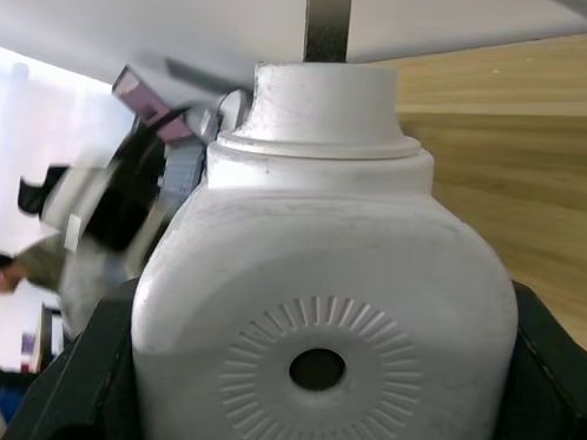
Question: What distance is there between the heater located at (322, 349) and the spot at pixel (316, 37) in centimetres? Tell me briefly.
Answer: About 5.0 centimetres apart.

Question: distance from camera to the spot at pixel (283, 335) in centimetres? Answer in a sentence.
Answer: The camera is 6.5 centimetres from the spot at pixel (283, 335).

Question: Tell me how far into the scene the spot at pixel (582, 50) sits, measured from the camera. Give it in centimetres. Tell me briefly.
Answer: Roughly 31.0 centimetres.

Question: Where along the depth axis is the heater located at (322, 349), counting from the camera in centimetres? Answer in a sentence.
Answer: Its depth is about 6.8 centimetres.

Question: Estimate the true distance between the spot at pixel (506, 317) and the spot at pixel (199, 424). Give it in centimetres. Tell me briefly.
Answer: Approximately 4.7 centimetres.

